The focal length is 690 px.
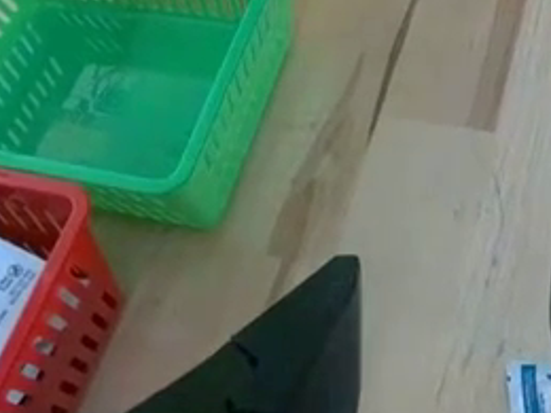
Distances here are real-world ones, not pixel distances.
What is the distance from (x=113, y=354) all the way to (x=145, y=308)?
17mm

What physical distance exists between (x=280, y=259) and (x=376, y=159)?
0.049m

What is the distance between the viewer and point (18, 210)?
0.218 metres

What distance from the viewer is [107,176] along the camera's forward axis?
0.200 meters

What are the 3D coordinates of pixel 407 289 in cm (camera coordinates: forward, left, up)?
(22.1, -4.3, -2.7)

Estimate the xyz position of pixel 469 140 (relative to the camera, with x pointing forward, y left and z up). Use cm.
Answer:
(23.9, -6.9, 2.4)

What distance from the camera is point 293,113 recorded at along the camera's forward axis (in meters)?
0.264

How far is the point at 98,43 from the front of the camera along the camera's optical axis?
30.4cm

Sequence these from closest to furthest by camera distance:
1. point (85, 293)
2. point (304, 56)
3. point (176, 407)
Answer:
1. point (176, 407)
2. point (85, 293)
3. point (304, 56)

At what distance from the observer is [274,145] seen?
0.260 meters

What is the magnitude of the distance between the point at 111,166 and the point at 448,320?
138 mm

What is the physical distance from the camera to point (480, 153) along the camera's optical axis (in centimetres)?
23.5

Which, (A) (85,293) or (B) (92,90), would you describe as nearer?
(A) (85,293)

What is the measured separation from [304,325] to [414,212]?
0.158 metres

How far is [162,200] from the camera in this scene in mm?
206

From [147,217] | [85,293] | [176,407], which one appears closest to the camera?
[176,407]

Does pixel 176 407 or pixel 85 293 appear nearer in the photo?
pixel 176 407

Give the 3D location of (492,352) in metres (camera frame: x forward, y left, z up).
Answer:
(0.205, -0.066, -0.045)

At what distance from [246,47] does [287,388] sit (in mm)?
160

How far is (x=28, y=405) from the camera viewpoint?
0.660 ft

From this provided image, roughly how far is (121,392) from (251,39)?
0.390ft

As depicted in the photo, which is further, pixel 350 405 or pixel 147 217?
pixel 147 217

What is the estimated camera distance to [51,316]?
7.82 inches
